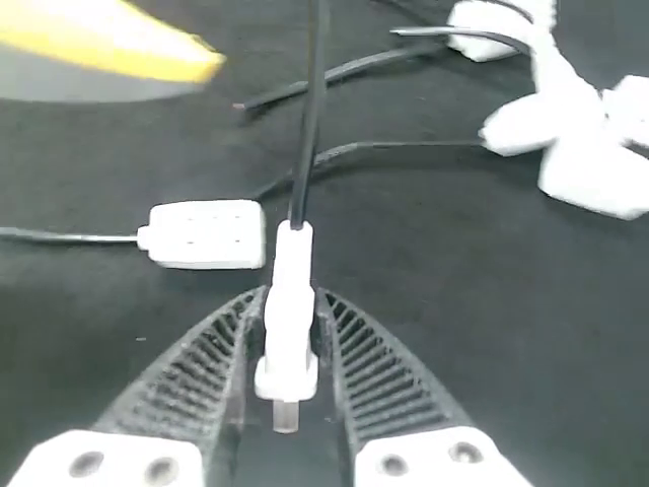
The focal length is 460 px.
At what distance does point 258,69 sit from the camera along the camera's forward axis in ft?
0.855

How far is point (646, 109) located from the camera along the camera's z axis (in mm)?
254

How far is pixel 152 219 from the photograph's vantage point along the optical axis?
0.217 metres

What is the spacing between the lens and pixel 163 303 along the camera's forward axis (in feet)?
0.731

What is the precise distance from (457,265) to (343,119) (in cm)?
10.0

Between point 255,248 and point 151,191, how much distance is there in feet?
0.222

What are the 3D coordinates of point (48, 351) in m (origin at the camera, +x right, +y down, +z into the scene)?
(-0.125, 0.053, 0.214)

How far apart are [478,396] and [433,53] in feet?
0.620

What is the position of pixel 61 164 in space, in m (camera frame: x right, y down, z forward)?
(-0.133, -0.037, 0.240)

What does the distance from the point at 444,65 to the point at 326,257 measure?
134 millimetres

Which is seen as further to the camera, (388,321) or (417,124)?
(417,124)

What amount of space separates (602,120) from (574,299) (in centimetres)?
9.7

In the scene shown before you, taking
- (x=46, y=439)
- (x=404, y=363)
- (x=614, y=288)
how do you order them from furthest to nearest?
1. (x=614, y=288)
2. (x=46, y=439)
3. (x=404, y=363)

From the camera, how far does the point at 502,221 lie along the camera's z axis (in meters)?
0.243

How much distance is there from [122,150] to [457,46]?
19.7 cm

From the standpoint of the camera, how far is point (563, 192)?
0.805 ft

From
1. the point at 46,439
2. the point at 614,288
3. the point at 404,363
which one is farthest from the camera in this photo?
the point at 614,288

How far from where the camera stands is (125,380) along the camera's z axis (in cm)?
21.2

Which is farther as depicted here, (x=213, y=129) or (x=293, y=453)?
(x=213, y=129)

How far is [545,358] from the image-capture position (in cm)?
22.5

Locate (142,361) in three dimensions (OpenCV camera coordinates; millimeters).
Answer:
(-82, 58, 215)

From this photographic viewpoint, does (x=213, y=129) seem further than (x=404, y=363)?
Yes

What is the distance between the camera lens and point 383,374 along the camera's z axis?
0.307ft
